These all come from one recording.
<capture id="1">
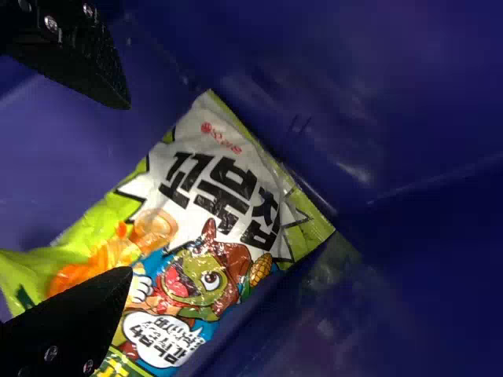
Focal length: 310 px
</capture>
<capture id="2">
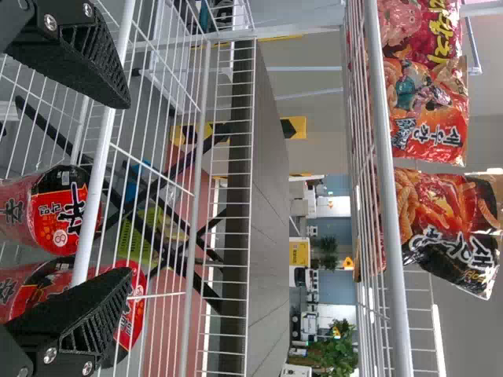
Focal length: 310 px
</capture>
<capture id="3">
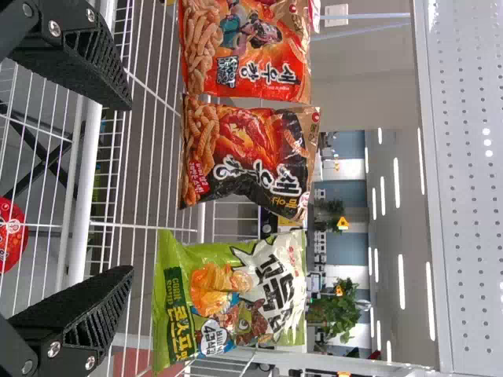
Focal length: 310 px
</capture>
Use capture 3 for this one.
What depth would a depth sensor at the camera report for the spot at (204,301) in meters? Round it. That's 0.37 m.
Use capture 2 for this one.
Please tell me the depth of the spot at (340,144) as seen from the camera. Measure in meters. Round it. I'd say 1.78 m.
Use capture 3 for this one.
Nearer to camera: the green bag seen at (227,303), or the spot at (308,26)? Pretty sure it's the green bag seen at (227,303).
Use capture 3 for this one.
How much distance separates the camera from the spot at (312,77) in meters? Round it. The spot at (312,77) sits about 1.58 m away.
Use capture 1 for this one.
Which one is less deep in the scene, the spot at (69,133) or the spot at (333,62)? Closer: the spot at (333,62)
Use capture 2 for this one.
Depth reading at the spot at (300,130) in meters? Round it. The camera is 1.66 m from the spot at (300,130).
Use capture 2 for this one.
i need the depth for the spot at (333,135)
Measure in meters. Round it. Approximately 1.69 m.
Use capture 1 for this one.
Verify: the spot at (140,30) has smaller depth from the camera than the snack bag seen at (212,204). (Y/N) N
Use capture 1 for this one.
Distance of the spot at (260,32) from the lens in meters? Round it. The depth is 0.20 m.
